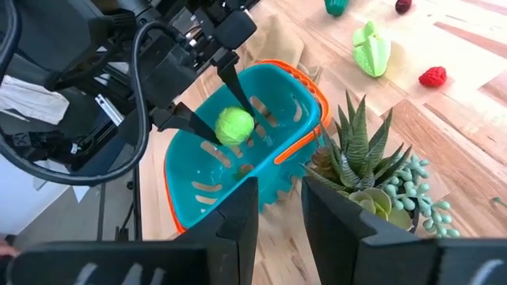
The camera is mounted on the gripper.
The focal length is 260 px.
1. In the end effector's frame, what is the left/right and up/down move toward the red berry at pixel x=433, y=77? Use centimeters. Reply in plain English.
In the plane perpendicular to the gripper's axis, the tool must move to align with the red berry at pixel x=433, y=77 by 19.2 centimetres right and 2.3 centimetres up.
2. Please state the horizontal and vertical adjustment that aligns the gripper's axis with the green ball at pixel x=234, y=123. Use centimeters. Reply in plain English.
To center the green ball at pixel x=234, y=123 on the tool axis, the gripper moves 3.8 centimetres left and 2.7 centimetres down.
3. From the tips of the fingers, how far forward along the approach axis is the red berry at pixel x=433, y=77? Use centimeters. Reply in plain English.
Moving straight along its axis, the tool tip reaches the level of the red berry at pixel x=433, y=77 after 20.8 centimetres.
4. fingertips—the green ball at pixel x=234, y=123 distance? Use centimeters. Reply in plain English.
Measured from the fingertips, the green ball at pixel x=234, y=123 is 19.3 centimetres away.
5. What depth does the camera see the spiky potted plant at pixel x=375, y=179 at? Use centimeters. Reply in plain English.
From the lens, the spiky potted plant at pixel x=375, y=179 is about 21.9 centimetres away.
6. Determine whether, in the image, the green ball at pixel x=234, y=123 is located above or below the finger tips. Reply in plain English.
The green ball at pixel x=234, y=123 appears above the finger tips in the image.
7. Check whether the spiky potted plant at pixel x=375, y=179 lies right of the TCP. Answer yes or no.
Yes.
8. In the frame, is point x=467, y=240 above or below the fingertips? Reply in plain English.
Point x=467, y=240 appears below the fingertips in the frame.
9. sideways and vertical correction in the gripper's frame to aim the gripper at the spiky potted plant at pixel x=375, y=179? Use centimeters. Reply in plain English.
To center the spiky potted plant at pixel x=375, y=179 on the tool axis, the gripper moves 9.0 centimetres right and 5.0 centimetres down.
